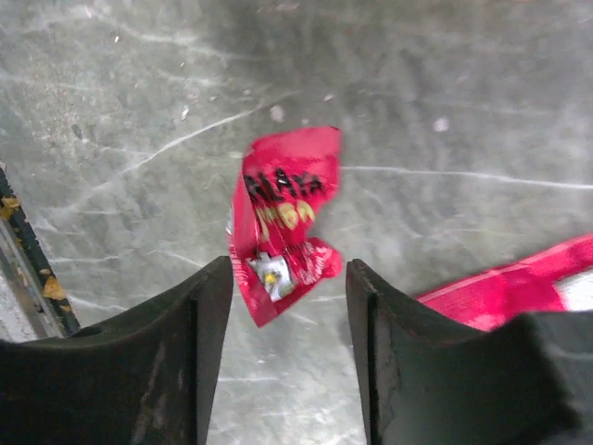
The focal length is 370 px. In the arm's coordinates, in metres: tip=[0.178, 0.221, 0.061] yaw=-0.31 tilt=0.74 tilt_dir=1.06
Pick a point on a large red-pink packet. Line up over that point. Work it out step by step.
Large red-pink packet: at (519, 283)
Spot straight below the gripper: (292, 254)
Gap right in the picture ≈ 0.132 m
Gap up in the picture ≈ -0.027 m
Picture right, in the arm's axes = (cos(yaw), sin(yaw)) = (cos(-0.31), sin(-0.31)) = (0.952, -0.305)
Picture up, in the arm's axes = (-sin(yaw), cos(yaw)) = (0.305, 0.952)
Move = gap right × picture right + gap up × picture up = 0.132 × (0.952, -0.305) + (-0.027) × (0.305, 0.952) = (0.117, -0.066) m
New position = tip + move = (0.178, 0.221) + (0.117, -0.066) = (0.295, 0.155) m
Distance to move = √(0.117² + (-0.066)²) = 0.134 m
Lined up to begin with (within 0.02 m)? 0.134 ≥ 0.02, so no
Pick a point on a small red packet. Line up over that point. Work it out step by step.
Small red packet: at (279, 227)
Spot straight below the gripper: (292, 254)
Gap right in the picture ≈ -0.006 m
Gap up in the picture ≈ 0.012 m
Picture right, in the arm's axes = (cos(yaw), sin(yaw)) = (cos(-0.31), sin(-0.31)) = (0.952, -0.305)
Picture up, in the arm's axes = (-sin(yaw), cos(yaw)) = (0.305, 0.952)
Move = gap right × picture right + gap up × picture up = -0.006 × (0.952, -0.305) + 0.012 × (0.305, 0.952) = (-0.002, 0.013) m
New position = tip + move = (0.178, 0.221) + (-0.002, 0.013) = (0.176, 0.234) m
Distance to move = √((-0.002)² + 0.013²) = 0.013 m
Lined up to begin with (within 0.02 m)? 0.013 < 0.02, so yes
